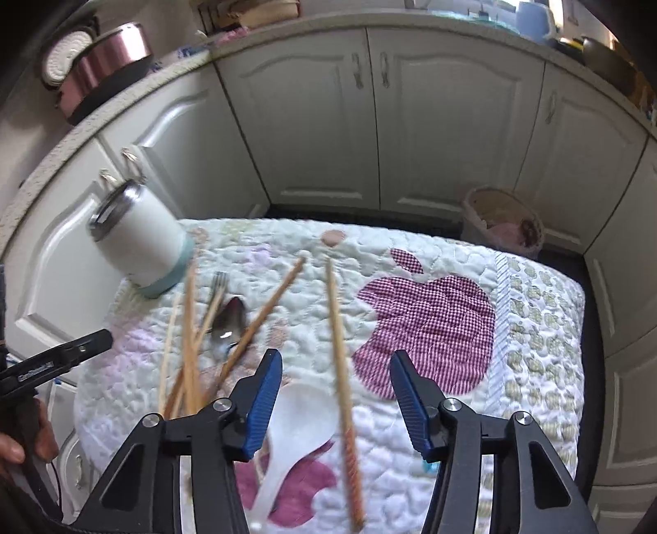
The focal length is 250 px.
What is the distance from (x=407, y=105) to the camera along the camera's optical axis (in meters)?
0.52

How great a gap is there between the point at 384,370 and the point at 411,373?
0.10 m

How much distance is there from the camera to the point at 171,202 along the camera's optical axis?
1.752ft

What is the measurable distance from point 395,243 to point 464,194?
0.67 m

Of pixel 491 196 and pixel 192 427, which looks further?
pixel 491 196

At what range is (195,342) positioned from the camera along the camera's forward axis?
21.9 cm

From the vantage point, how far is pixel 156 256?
0.24 metres

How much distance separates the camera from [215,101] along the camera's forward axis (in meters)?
0.55

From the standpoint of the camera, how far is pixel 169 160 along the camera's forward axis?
485 mm

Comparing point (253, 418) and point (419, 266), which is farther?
point (419, 266)

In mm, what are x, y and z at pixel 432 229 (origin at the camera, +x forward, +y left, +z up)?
(881, -382, 235)

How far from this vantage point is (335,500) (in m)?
0.14

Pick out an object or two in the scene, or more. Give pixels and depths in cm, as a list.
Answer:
- single reddish chopstick [341,370]: 19.3 cm
- white soup spoon [302,423]: 17.3 cm

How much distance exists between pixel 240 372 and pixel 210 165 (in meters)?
0.69

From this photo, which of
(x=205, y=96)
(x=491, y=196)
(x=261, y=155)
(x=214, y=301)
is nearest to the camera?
(x=214, y=301)

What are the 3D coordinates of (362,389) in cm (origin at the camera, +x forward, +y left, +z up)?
(18.5, -2.5, -7.5)

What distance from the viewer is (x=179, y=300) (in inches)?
10.05

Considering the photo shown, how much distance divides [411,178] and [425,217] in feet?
0.58
